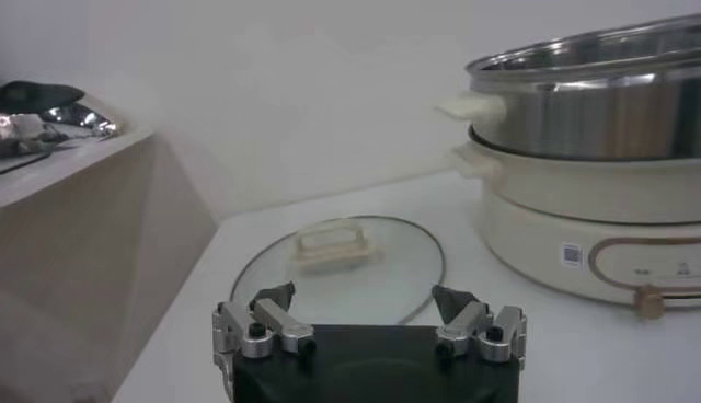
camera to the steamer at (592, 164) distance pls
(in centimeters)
27.5
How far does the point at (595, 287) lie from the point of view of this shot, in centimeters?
32.3
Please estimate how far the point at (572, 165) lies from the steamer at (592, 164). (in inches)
0.5
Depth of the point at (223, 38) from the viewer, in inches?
23.5
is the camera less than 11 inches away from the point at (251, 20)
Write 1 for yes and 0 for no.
0
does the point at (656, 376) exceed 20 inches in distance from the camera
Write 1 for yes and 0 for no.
0
